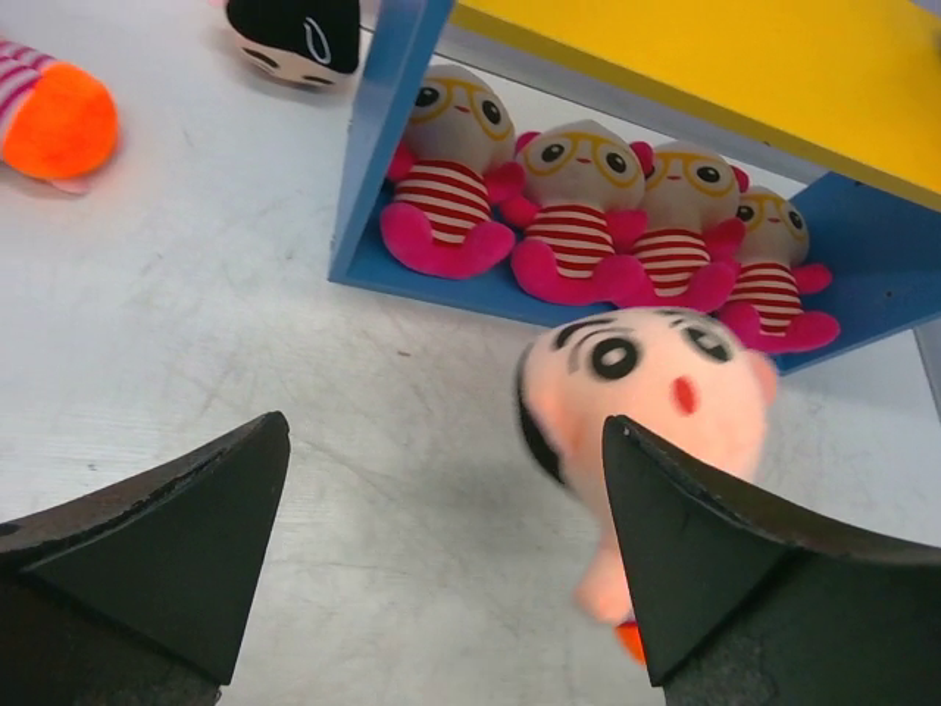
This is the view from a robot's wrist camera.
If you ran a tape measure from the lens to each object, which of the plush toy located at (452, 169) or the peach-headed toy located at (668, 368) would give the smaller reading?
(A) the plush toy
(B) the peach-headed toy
(B) the peach-headed toy
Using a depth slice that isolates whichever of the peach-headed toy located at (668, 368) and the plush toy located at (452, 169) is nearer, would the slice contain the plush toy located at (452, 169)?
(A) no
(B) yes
(A) no
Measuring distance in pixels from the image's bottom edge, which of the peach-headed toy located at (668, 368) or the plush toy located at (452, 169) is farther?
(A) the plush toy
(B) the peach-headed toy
(A) the plush toy
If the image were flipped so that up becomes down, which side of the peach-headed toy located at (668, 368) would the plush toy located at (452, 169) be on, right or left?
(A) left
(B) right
(A) left
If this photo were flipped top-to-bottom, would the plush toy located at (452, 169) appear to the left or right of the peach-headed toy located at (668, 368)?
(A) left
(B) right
(A) left
